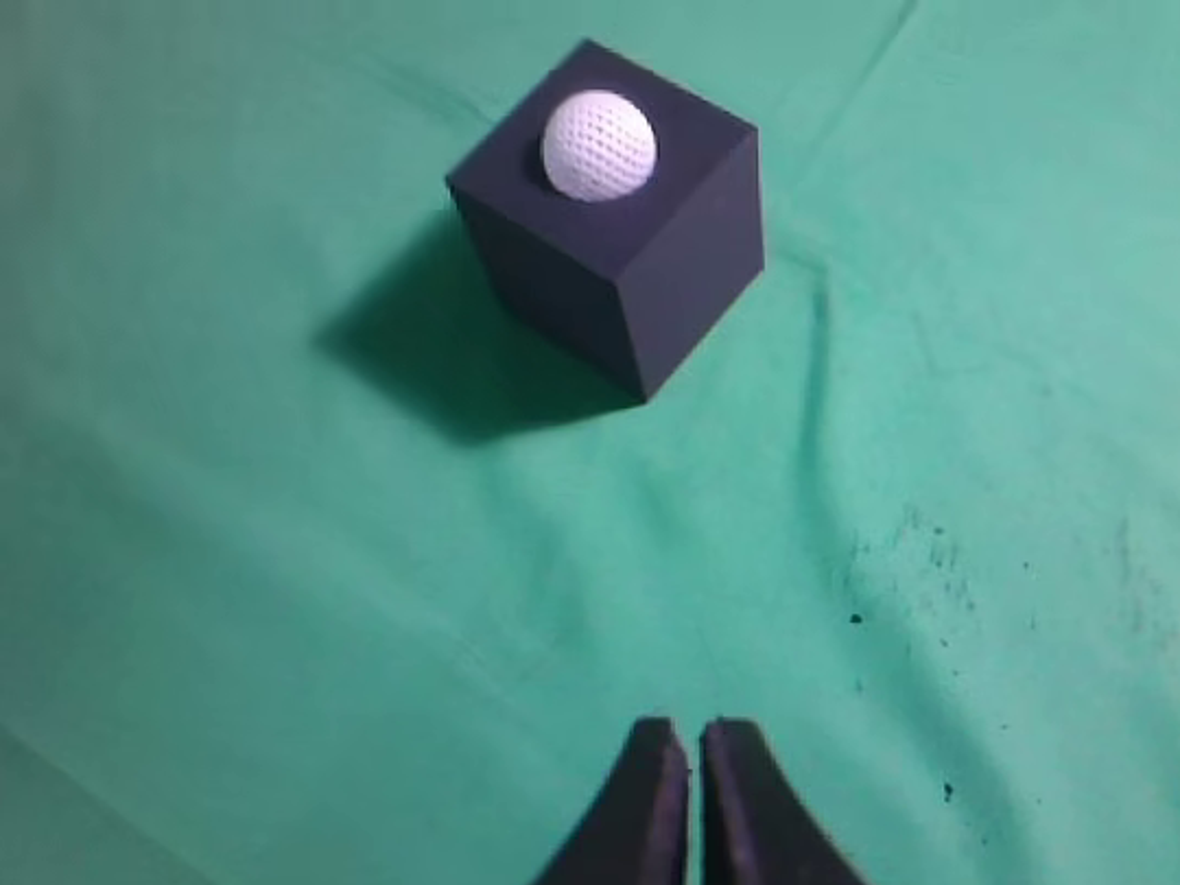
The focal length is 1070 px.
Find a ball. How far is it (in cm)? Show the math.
Position in the image: (599, 147)
Endpoints: (540, 146), (656, 146)
Size in pixels = 656 - 540 = 116 px
Real size ≈ 4.0 cm
Distance from the camera = focal length × real size / size in pixels = 1070 × 4.0 / 116 = 36.9 cm
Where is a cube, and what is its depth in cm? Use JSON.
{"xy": [645, 243], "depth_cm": 36.0}
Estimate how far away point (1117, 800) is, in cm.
34.7
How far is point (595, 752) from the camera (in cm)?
36.9
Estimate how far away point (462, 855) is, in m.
0.36
